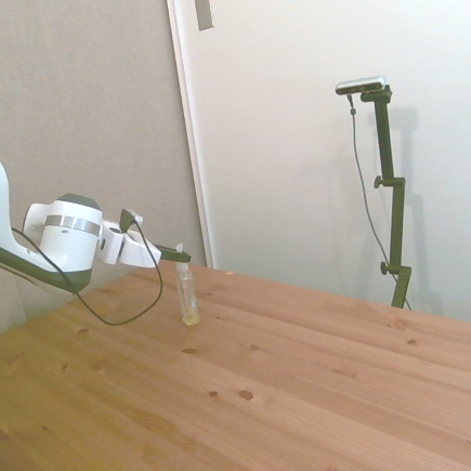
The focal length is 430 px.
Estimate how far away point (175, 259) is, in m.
0.959
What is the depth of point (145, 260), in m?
0.845
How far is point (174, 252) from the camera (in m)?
0.954
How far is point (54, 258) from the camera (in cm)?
72.9
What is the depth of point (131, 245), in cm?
83.5
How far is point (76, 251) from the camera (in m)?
0.745
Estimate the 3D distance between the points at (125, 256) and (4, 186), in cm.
28.8
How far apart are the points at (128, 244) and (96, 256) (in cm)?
7.9
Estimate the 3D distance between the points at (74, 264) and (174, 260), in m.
0.265
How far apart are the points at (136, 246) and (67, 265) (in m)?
0.145
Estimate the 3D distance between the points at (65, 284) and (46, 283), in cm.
3.1
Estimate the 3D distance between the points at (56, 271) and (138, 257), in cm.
16.6
